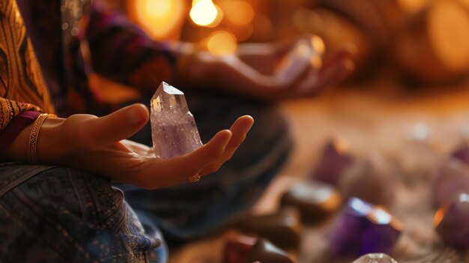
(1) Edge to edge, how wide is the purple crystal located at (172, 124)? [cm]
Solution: 3.8 centimetres.
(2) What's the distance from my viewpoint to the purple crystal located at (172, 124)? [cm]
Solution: 78.9 centimetres.
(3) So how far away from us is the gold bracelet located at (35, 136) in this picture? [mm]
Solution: 791 millimetres.
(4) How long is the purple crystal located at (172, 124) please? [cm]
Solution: 6.6 centimetres.
